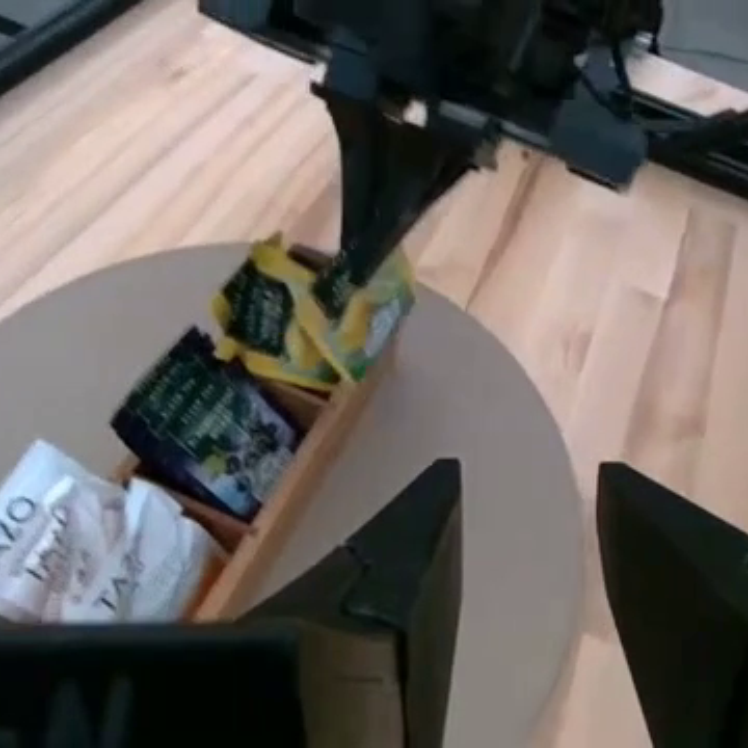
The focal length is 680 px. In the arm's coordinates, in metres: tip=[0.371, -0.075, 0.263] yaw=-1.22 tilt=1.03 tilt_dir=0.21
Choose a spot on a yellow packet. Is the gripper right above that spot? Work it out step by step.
Yellow packet: pixel (269, 343)
Where the gripper would land: below the picture
Error right in the picture ≈ -0.076 m
Error up in the picture ≈ 0.180 m
Picture right, in the arm's axes = (cos(yaw), sin(yaw)) = (cos(-1.22), sin(-1.22)) = (0.344, -0.939)
Picture up, in the arm's axes = (-sin(yaw), cos(yaw)) = (0.939, 0.344)
Move = error right × picture right + error up × picture up = -0.076 × (0.344, -0.939) + 0.180 × (0.939, 0.344) = (0.143, 0.133) m
Target = tip + move = (0.371, -0.075) + (0.143, 0.133) = (0.514, 0.058) m
Distance to move = √(0.143² + 0.133²) = 0.195 m
Lined up (within 0.02 m)? 0.195 ≥ 0.02, so no
